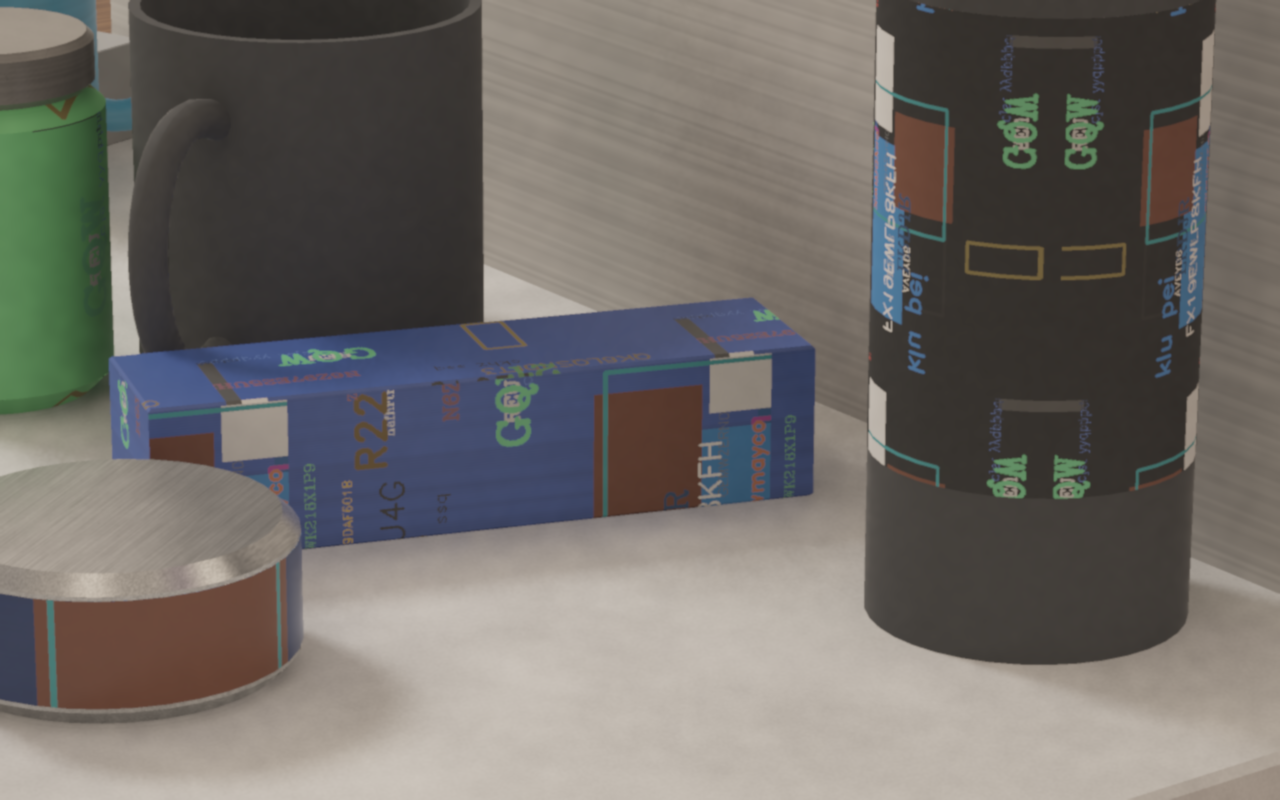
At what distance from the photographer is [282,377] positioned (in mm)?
1084

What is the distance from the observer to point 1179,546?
102.5 centimetres

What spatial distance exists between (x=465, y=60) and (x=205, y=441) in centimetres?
13.6

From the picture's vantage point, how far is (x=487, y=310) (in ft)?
4.181

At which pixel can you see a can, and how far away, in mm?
(143, 590), 966 mm

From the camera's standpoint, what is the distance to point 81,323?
118.2 cm

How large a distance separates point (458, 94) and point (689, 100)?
0.098 meters

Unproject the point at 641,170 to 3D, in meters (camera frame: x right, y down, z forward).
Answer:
(0.000, -0.064, 1.243)

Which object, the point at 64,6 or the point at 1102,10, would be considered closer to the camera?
the point at 1102,10

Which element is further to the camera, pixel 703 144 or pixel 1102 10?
pixel 703 144

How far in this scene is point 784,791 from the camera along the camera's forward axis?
94.3 centimetres

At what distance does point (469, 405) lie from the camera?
1086 millimetres

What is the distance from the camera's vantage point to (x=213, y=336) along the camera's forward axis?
1.142 meters

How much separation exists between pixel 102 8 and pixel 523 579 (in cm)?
333.9

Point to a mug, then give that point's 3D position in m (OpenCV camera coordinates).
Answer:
[304, 169], at (-0.084, -0.058, 1.122)

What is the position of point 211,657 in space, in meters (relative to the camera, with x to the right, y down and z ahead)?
(-0.094, 0.056, 0.977)

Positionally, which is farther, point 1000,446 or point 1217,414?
point 1217,414

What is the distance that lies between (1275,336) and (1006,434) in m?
0.084

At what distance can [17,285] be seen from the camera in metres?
1.166
